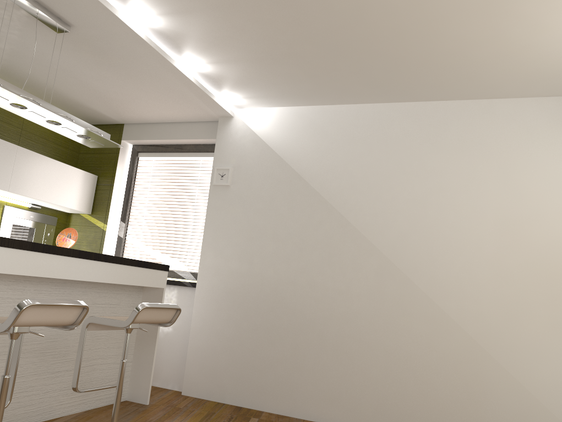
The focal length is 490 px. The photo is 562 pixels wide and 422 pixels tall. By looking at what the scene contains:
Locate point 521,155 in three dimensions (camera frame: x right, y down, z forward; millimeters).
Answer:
(1898, -441, 3851)

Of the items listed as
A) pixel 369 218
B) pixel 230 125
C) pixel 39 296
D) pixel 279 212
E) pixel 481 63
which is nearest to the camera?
pixel 39 296

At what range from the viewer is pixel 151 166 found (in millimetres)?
5454

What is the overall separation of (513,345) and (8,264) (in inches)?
135

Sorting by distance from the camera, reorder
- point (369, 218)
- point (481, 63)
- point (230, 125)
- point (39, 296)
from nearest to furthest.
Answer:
point (39, 296) → point (481, 63) → point (369, 218) → point (230, 125)

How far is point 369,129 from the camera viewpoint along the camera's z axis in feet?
14.2

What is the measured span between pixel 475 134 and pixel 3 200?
170 inches

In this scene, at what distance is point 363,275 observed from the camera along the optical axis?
13.4 feet

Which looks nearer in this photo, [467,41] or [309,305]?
[467,41]

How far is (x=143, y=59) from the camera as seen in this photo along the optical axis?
3802 millimetres

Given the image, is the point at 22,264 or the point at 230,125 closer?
the point at 22,264

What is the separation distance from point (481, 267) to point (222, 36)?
2614 mm

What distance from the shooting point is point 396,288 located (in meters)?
3.98

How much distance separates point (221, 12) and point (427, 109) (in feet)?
6.47

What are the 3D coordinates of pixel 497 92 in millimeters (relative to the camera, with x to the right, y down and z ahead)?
(1732, -943, 3897)

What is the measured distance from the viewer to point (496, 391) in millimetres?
3592

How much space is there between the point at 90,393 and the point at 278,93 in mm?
2880

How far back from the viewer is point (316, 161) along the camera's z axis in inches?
175

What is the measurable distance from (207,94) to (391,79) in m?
1.61

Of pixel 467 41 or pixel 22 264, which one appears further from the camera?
pixel 467 41

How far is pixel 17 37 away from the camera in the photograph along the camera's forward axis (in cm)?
366

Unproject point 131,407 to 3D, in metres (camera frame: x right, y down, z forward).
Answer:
(-1.17, 1.54, 3.81)

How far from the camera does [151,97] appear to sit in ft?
15.0
